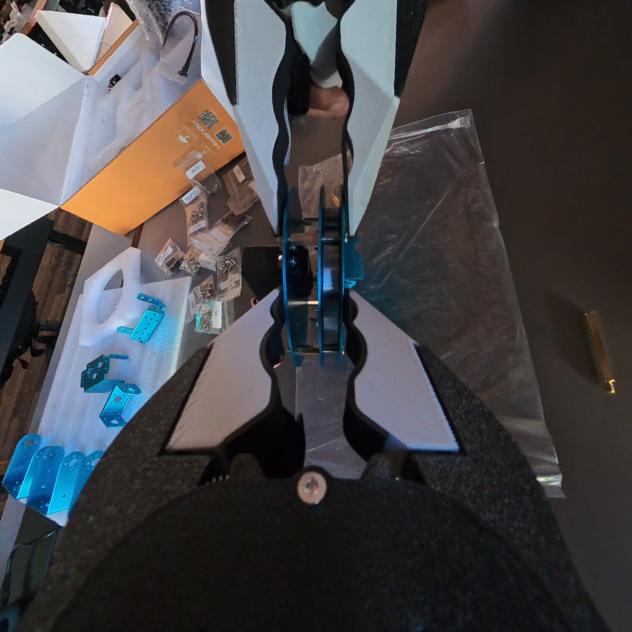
What is the distance between the camera and the spot at column 470, row 363? Answer: 0.187m.
If I'm looking through this camera, how far away is the spot at column 109, row 450? Answer: Its depth is about 0.061m.
I'm wondering how far the spot at column 621, row 288 is from the spot at column 319, row 229. Answer: I'd say 0.190m.
Calculate the distance from the spot at column 109, row 450 to the spot at column 514, row 432. Answer: I get 0.207m.
Could you estimate how far the spot at column 502, row 372 is from the camera? Answer: Its depth is about 0.178m.
